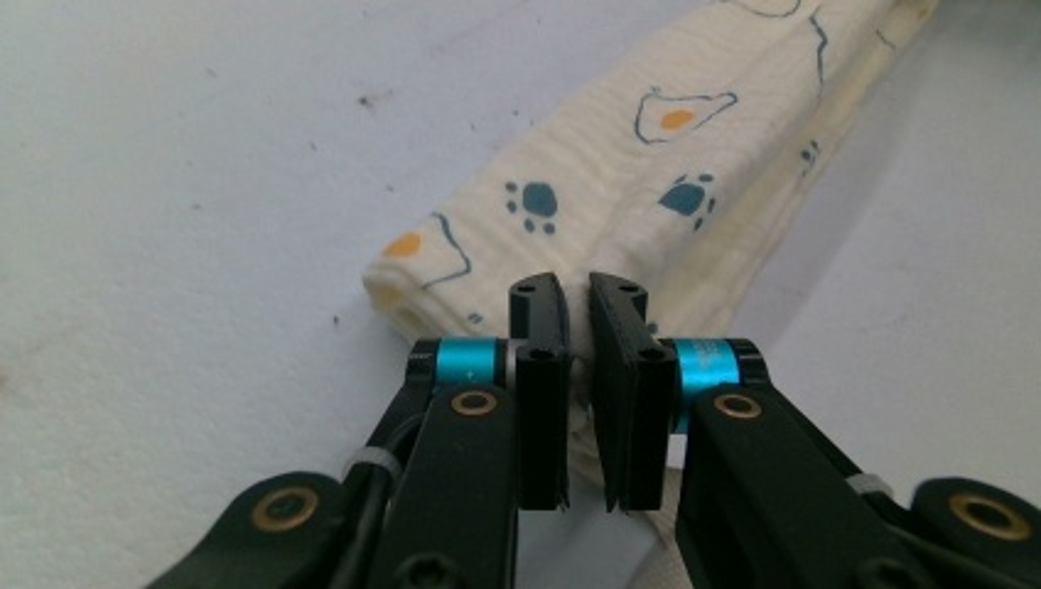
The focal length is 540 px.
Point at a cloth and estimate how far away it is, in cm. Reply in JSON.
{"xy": [644, 190], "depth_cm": 12.6}
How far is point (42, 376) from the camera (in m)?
0.12
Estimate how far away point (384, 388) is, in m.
0.13
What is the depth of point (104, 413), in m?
0.12
